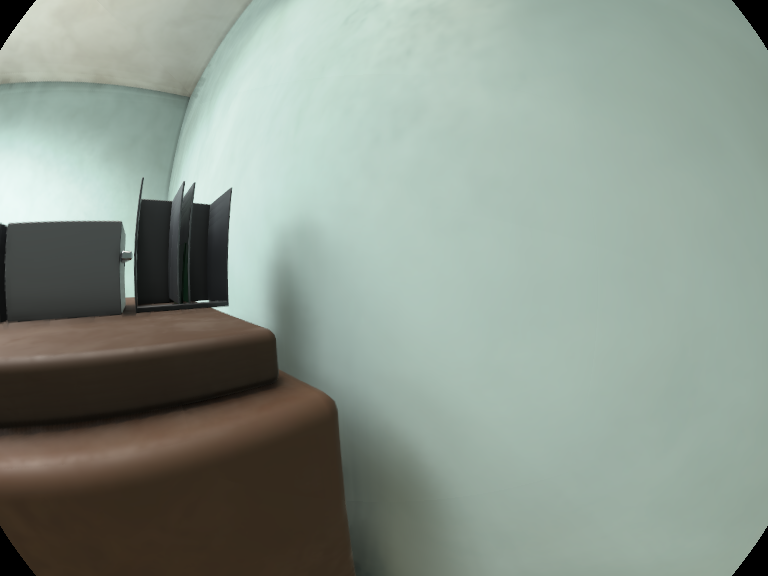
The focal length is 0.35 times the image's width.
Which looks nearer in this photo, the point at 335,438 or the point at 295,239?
the point at 335,438

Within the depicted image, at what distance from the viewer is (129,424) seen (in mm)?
106

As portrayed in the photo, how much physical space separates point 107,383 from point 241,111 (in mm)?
841

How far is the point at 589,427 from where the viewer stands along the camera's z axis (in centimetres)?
17.1

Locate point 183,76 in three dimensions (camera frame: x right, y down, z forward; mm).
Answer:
(-1842, -1943, 1464)

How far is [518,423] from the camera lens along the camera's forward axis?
21.5 centimetres

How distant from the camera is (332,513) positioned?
0.194 meters

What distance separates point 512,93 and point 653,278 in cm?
21.2

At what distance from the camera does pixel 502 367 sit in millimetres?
227

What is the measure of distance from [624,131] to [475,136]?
0.147m

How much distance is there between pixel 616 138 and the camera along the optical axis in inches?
5.74

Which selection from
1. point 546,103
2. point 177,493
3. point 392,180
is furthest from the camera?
point 392,180

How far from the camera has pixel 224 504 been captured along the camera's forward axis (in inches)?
4.64

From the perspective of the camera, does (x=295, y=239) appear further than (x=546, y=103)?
Yes

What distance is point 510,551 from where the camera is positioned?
0.655 feet

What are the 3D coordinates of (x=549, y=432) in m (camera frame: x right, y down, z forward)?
(0.153, 0.134, 0.195)

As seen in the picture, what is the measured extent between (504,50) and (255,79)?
0.752 m

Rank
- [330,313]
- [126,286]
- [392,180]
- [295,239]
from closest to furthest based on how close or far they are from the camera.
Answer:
1. [392,180]
2. [330,313]
3. [295,239]
4. [126,286]

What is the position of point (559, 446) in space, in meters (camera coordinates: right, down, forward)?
(0.164, 0.148, 0.187)

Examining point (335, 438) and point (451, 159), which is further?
point (451, 159)

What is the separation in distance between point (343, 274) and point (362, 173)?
0.437ft

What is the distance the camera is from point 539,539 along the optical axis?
0.593 ft

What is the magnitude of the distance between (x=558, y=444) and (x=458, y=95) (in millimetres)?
366
